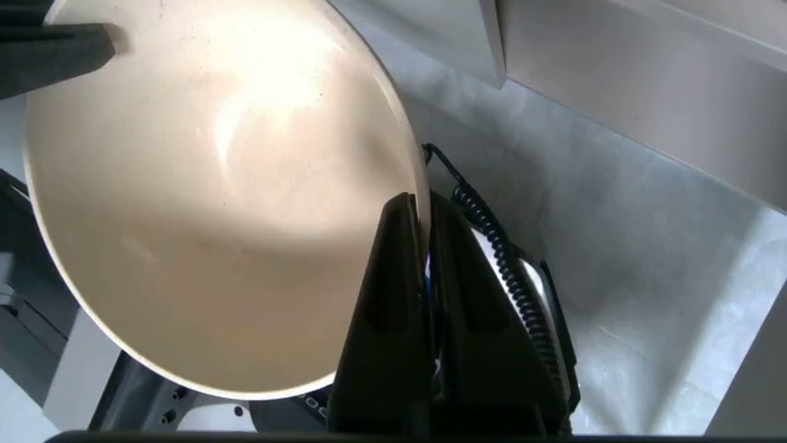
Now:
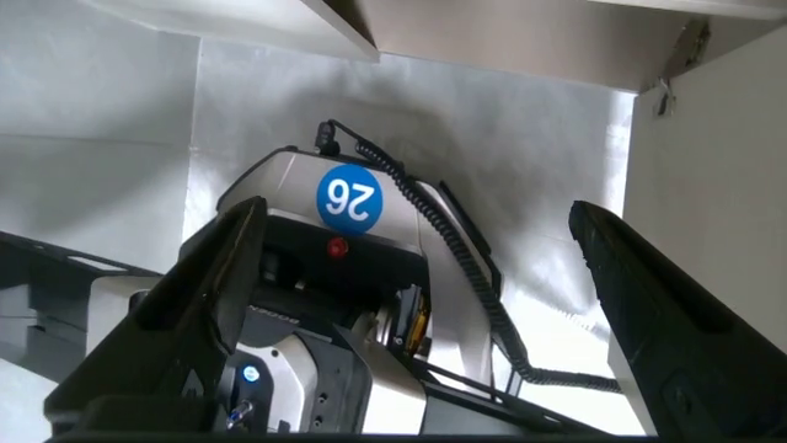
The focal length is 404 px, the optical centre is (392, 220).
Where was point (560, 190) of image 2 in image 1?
[653, 294]
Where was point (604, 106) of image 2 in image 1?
[745, 219]
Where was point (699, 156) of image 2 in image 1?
out of view
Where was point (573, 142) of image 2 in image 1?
[690, 247]
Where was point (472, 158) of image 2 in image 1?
[563, 225]
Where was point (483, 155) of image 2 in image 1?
[577, 227]
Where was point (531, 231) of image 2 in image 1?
[604, 330]
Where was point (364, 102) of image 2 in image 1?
[458, 123]
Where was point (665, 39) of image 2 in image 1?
out of view
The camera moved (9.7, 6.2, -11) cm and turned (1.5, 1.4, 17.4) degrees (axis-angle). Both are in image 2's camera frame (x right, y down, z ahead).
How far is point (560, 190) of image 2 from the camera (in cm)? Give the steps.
Same point in image 1: (653, 294)
Lens distortion: small
With the camera's turn undone = (653, 294) rotated by (-1.5, -1.4, -17.4) degrees = (652, 224)
Disparity in x = 652 - 560 = 92 px
Pixels from centre = 652 - 392 = 260 px
Depth = (focal length * move right - pixels from centre * move ahead) / disparity = (404 * 9.7 - 260 * (-11)) / 92 = (3918.8 - (-2860)) / 92 = 6778.8 / 92 = 73.7 cm
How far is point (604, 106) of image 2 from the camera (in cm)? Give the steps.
Same point in image 1: (745, 219)
Lens distortion: small
With the camera's turn undone = (745, 219) rotated by (-1.5, -1.4, -17.4) degrees = (713, 128)
Disparity in x = 713 - 604 = 109 px
Pixels from centre = 713 - 392 = 321 px
Depth = (focal length * move right - pixels from centre * move ahead) / disparity = (404 * 9.7 - 321 * (-11)) / 109 = (3918.8 - (-3531)) / 109 = 7449.8 / 109 = 68.3 cm
